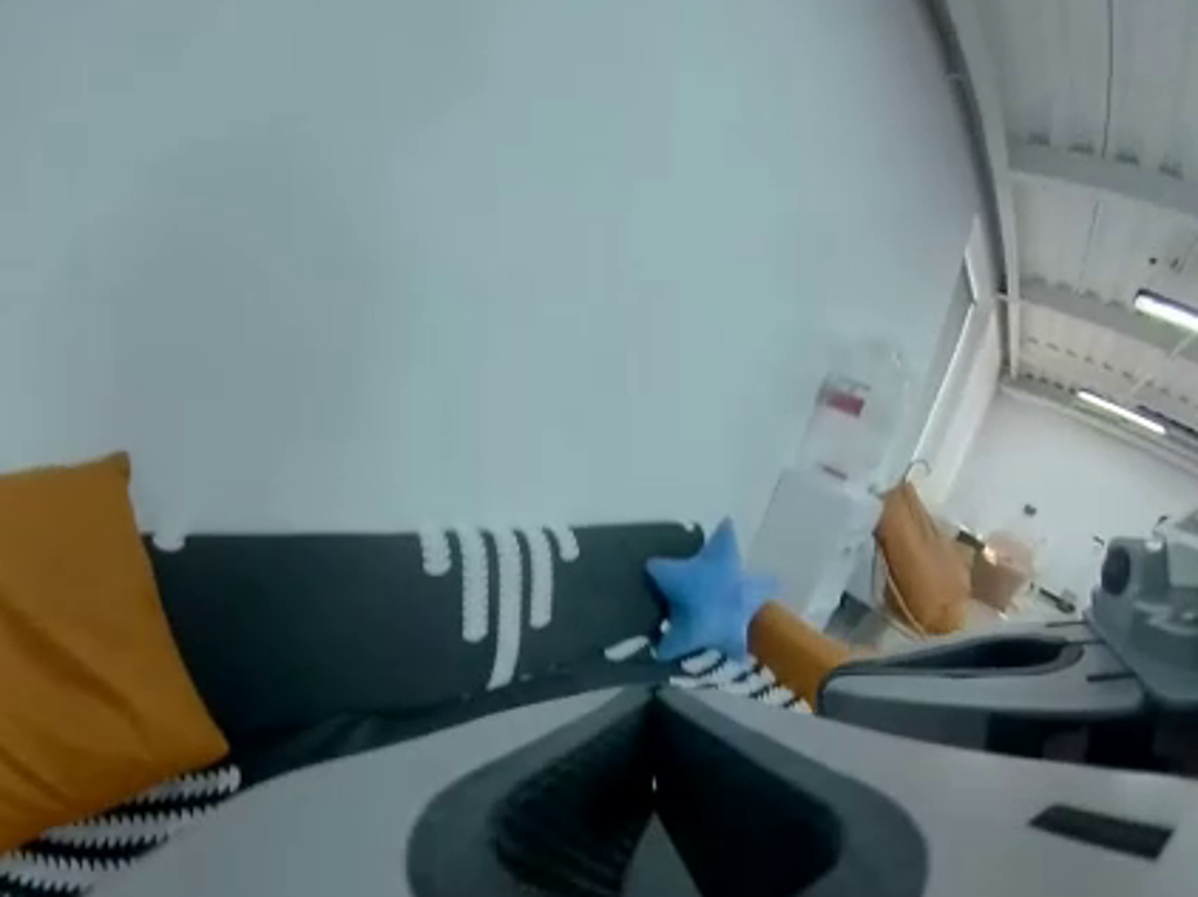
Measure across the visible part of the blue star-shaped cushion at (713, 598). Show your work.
Physical size ≈ 26.3 cm
Edges: (709, 539), (717, 649)
Size in pixels = √((717 - 709)² + (649 - 539)²) = 110 px
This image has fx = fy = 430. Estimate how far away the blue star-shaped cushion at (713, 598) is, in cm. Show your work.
Depth = focal length × physical size / size in pixels = 430 × 26.3 / 110 = 102.8 cm
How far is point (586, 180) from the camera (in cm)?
59.1
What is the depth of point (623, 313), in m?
0.744
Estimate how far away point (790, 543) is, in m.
1.331
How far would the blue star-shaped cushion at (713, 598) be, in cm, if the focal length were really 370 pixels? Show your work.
Depth = focal length × physical size / size in pixels = 370 × 26.3 / 110 = 88.5 cm
